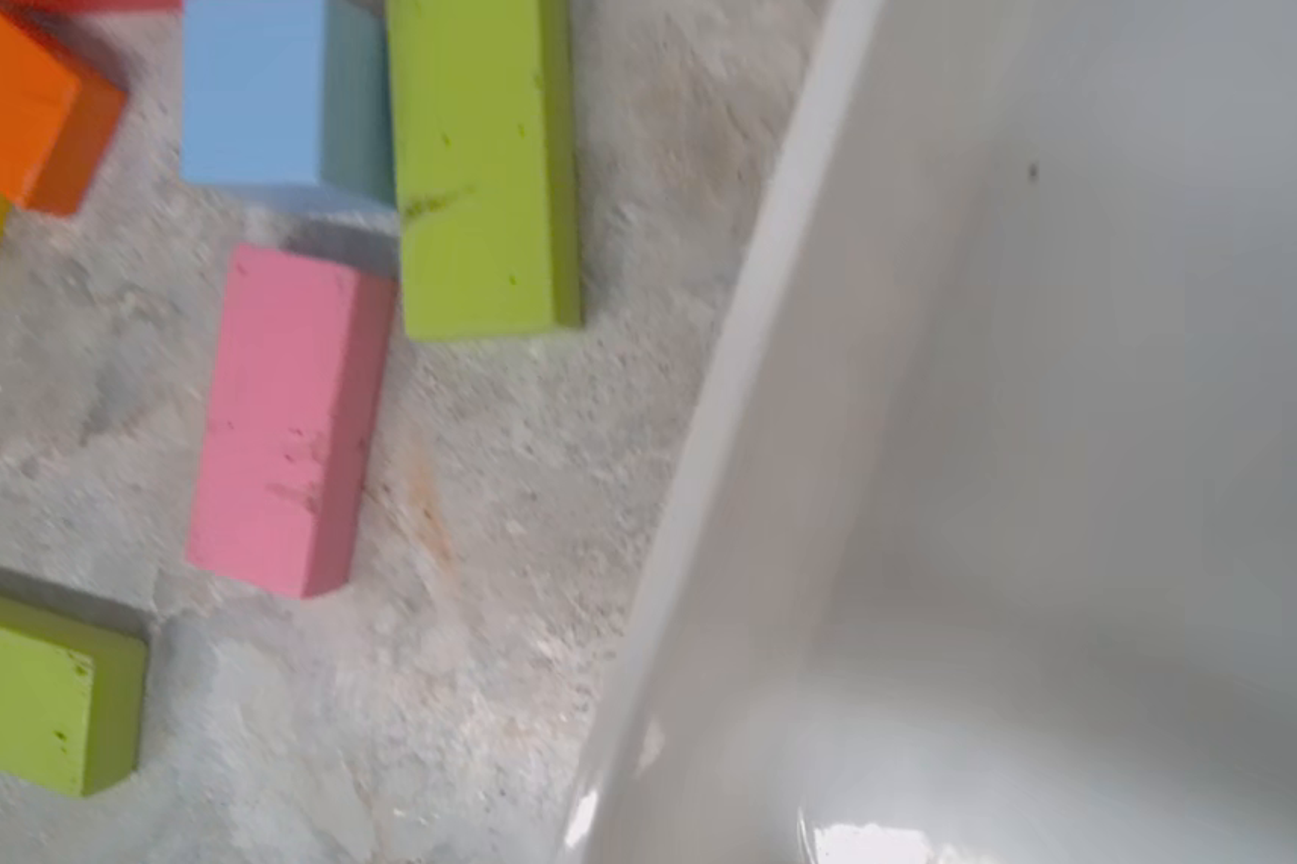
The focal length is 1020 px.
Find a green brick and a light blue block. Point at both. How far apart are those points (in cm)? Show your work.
Green brick: pixel (482, 17), depth: about 18.2 cm
Light blue block: pixel (291, 143), depth: about 17.8 cm
Gap across the image: about 3.9 cm
Depth gap = 18.2 - 17.8 = 0.4 cm
Straight-line distance = sqrt(gap across the image^2 + depth gap^2) = sqrt(3.9^2 + 0.4^2) = 3.9 cm
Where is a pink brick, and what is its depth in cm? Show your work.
Pixel: (311, 314)
Edge pixels: (259, 585), (317, 261)
Size in the image = sqrt((317 - 259)^2 + (585 - 261)^2) = 329 px
Physical size: about 6.0 cm
Depth = focal length * physical size / size in the image = 1020 * 6.0 / 329 = 18.6 cm
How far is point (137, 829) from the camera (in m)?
0.234
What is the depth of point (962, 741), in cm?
17.8
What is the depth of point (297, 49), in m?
0.176
